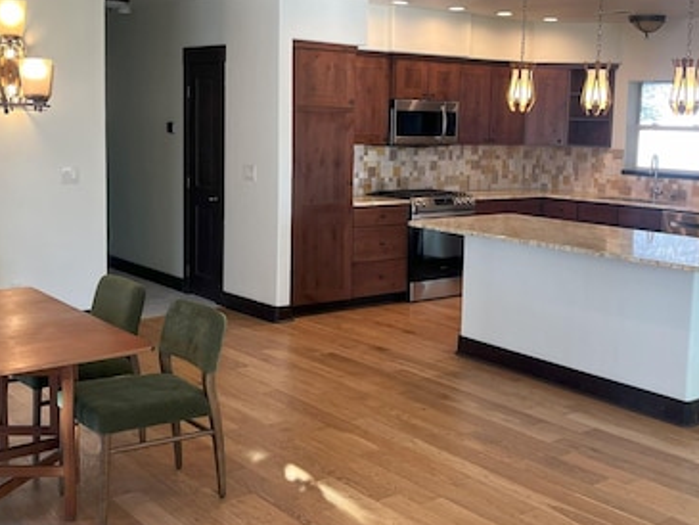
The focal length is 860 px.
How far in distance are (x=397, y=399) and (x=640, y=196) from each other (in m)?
4.27

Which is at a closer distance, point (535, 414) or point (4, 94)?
point (4, 94)

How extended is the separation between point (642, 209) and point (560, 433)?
12.3 ft

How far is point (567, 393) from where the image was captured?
5.19m

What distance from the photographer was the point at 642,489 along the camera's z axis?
3.87m

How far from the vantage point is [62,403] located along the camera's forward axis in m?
3.42

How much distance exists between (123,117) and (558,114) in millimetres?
4355

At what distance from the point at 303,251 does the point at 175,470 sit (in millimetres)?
3094

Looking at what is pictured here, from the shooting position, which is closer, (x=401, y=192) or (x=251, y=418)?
(x=251, y=418)

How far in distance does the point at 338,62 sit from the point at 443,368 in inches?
107

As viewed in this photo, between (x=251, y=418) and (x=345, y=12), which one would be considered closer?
(x=251, y=418)

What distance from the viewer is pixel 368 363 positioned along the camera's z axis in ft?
19.0

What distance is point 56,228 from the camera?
633cm

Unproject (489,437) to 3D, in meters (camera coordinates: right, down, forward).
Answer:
(0.73, 0.90, 4.47)

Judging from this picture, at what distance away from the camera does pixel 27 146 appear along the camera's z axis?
6.09 meters

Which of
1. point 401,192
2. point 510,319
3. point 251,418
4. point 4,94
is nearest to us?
point 4,94

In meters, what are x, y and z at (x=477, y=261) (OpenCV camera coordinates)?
(0.87, -0.01, 5.80)

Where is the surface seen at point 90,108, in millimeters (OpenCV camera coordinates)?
(-1909, -1143, 6343)

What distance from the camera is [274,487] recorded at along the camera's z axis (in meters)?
3.86

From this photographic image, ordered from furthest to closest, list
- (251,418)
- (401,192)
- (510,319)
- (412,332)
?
1. (401,192)
2. (412,332)
3. (510,319)
4. (251,418)

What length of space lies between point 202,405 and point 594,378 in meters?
2.54

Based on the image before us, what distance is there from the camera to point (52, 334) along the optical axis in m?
3.56

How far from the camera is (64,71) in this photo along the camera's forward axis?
6.18 meters
